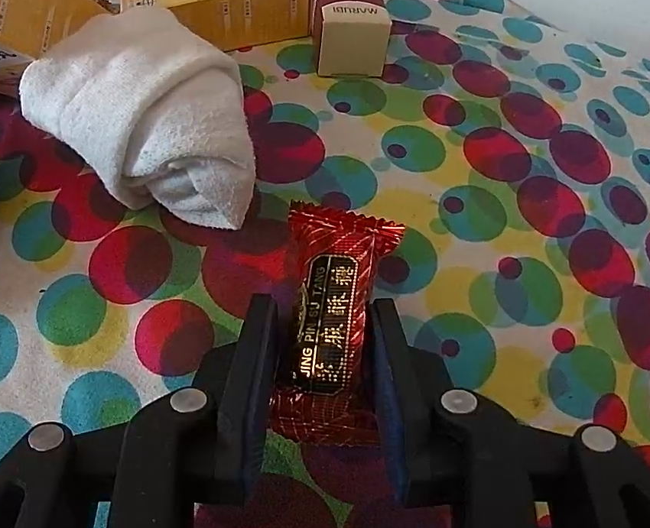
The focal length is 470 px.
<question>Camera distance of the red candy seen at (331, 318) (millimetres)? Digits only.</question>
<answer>114</answer>
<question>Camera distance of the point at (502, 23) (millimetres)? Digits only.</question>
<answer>225</answer>
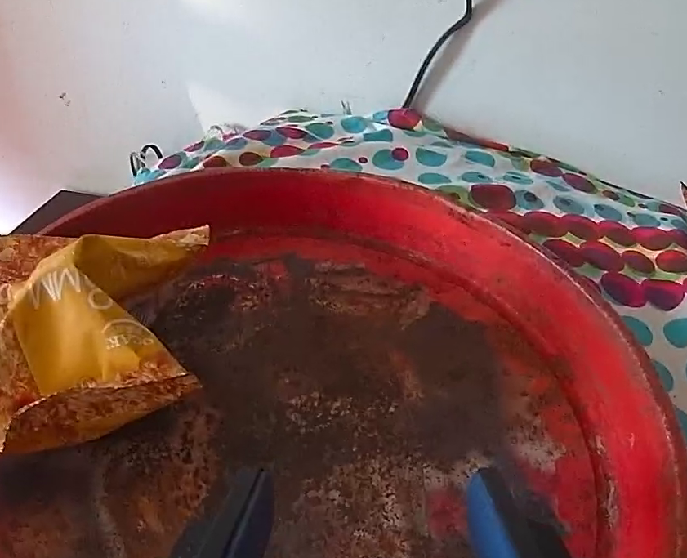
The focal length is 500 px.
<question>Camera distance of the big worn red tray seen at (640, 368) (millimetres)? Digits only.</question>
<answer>181</answer>
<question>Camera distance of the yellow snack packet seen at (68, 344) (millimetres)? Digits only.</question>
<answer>155</answer>
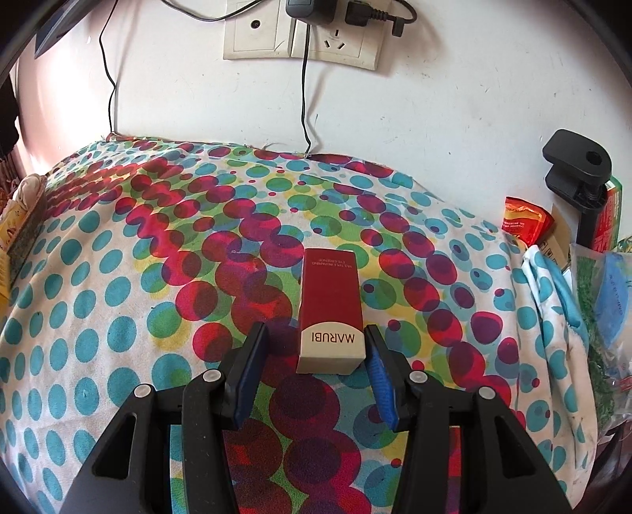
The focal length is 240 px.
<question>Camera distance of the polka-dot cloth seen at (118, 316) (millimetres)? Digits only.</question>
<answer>118</answer>
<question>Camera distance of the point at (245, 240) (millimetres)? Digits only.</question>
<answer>170</answer>
